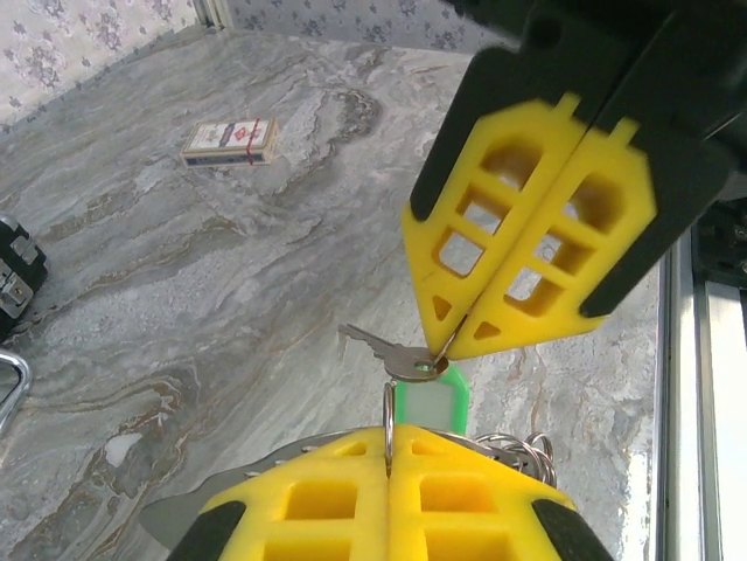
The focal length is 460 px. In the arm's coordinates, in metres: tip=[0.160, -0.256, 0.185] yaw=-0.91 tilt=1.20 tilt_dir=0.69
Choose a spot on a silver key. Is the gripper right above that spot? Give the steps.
Silver key: pixel (392, 352)
Spot straight below the gripper: below the image
Offset right in the image ≈ 0.001 m
Offset up in the image ≈ 0.031 m
Image right, in the arm's axes = (cos(yaw), sin(yaw)) = (cos(-0.91), sin(-0.91)) = (0.614, -0.790)
Image up, in the arm's axes = (-sin(yaw), cos(yaw)) = (0.790, 0.614)
Move = offset right × image right + offset up × image up = 0.001 × (0.614, -0.790) + 0.031 × (0.790, 0.614) = (0.025, 0.018) m
Goal = tip + move = (0.160, -0.256) + (0.025, 0.018) = (0.185, -0.238) m
Length of the move = √(0.025² + 0.018²) = 0.031 m
Lined up (within 0.02 m)? 0.031 ≥ 0.02, so no
